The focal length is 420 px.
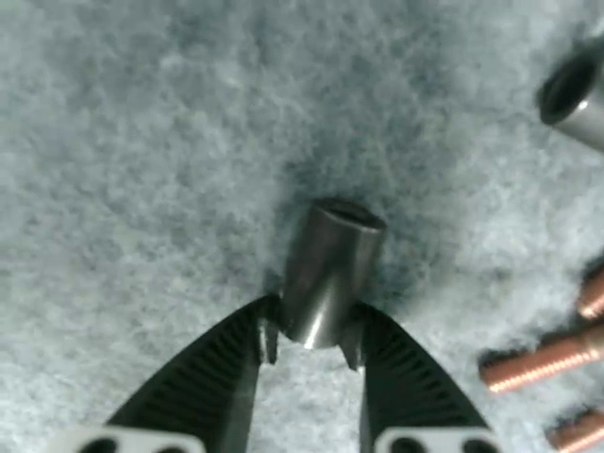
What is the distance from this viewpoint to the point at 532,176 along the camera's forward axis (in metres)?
0.10

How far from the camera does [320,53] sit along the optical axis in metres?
0.09

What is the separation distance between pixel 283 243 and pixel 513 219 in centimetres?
5.7

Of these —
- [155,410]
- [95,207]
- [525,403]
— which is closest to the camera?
[155,410]

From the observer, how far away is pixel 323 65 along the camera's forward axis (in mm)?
92

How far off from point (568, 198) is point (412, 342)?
5.1cm

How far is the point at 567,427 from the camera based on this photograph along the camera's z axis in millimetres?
127

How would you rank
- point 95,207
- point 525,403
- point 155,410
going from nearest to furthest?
point 155,410 → point 95,207 → point 525,403

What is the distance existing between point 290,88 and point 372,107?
0.02m

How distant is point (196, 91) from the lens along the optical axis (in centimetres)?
9.3

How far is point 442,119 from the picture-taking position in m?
0.10

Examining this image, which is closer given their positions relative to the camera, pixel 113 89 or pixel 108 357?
pixel 113 89

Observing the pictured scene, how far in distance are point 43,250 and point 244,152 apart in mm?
57

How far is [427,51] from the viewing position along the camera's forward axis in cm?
9.1

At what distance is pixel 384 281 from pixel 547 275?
42 mm

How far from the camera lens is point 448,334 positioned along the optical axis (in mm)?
116

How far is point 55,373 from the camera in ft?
0.40

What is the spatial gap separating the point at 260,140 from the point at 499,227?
62 mm

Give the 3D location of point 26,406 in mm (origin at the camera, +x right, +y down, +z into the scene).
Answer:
(-84, 53, 125)

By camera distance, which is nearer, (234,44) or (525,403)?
(234,44)

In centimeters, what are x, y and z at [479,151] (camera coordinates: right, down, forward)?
(3.8, -1.7, 9.8)

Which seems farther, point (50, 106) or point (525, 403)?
point (525, 403)

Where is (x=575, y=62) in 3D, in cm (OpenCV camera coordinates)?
(5.6, -3.5, 9.1)
